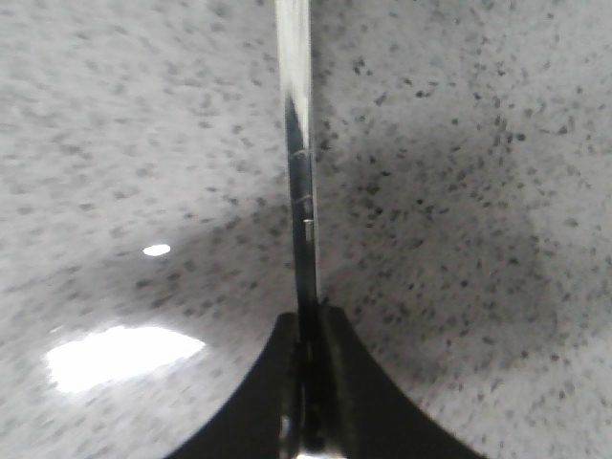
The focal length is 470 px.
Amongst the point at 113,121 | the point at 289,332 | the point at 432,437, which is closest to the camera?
the point at 432,437

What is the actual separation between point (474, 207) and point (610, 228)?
0.126 ft

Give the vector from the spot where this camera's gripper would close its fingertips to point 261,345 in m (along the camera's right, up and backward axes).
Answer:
(-0.015, -0.004, -0.016)

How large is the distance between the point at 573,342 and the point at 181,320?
4.37 inches

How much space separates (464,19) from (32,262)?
0.131 metres

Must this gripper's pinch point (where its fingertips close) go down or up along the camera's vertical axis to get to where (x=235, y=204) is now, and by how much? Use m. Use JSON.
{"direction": "up", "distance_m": 0.036}

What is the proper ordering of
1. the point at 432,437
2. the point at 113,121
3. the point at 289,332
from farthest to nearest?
the point at 113,121 > the point at 289,332 > the point at 432,437

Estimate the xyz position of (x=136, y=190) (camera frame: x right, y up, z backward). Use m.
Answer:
(-0.045, 0.007, -0.126)

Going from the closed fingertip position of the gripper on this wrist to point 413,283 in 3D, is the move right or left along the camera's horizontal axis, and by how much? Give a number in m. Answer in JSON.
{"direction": "right", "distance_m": 0.028}

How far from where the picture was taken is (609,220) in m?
0.131

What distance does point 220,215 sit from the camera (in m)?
0.128

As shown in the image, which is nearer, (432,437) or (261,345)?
(432,437)

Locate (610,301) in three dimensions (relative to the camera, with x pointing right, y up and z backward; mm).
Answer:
(87, -23, -134)

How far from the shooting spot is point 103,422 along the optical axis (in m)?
0.134

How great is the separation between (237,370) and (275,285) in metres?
0.027

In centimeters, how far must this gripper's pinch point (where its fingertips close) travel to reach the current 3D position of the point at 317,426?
2.2

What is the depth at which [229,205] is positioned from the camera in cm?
12.7

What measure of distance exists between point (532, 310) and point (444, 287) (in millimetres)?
26

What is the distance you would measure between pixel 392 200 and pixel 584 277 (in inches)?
2.30

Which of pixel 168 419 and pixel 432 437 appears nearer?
pixel 432 437

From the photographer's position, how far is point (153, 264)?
12.9 centimetres

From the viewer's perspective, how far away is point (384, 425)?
68 millimetres

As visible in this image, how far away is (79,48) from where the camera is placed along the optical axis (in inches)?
4.76

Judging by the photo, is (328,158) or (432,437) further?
(328,158)

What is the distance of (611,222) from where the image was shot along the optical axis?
0.131 metres

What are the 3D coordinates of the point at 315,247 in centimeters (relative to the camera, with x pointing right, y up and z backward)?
(0.3, -0.8, -12.9)

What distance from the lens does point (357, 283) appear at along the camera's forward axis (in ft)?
0.429
